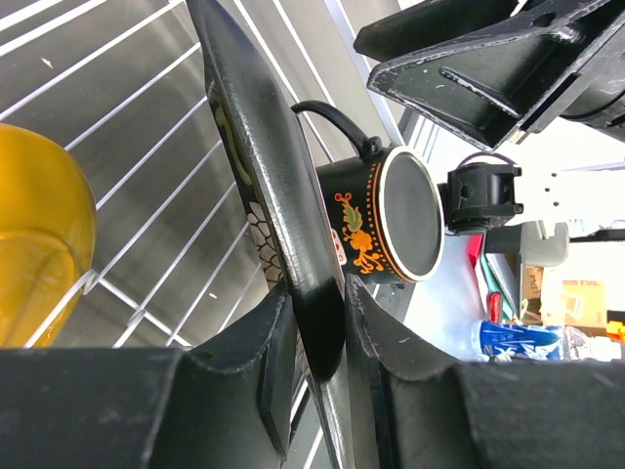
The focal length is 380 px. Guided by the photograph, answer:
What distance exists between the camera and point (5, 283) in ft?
0.453

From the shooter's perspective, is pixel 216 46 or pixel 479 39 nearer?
pixel 216 46

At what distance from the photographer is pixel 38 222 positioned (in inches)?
5.58

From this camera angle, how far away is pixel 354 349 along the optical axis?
79 mm

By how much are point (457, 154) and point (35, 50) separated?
0.729 metres

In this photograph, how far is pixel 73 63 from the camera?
231mm

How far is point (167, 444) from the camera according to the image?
30 mm

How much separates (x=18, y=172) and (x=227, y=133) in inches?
3.16

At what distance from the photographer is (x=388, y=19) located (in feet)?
0.698

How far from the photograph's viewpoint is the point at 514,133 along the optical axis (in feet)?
0.665

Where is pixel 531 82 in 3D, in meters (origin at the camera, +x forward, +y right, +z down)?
(0.192, 0.109, -0.078)

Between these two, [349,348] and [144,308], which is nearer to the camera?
[349,348]

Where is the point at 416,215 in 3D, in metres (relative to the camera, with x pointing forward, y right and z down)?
(0.294, 0.076, -0.015)

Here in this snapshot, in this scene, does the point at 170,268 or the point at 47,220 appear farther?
the point at 170,268

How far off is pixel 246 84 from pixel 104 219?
0.586 ft

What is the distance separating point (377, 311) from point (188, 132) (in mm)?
243

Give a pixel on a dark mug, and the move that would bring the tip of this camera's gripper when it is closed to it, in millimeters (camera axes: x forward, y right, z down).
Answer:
[392, 215], offset (114, 50, -33)

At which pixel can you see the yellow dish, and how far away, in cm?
[39,225], 14.2 cm

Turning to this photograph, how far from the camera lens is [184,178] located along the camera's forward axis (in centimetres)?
28.7
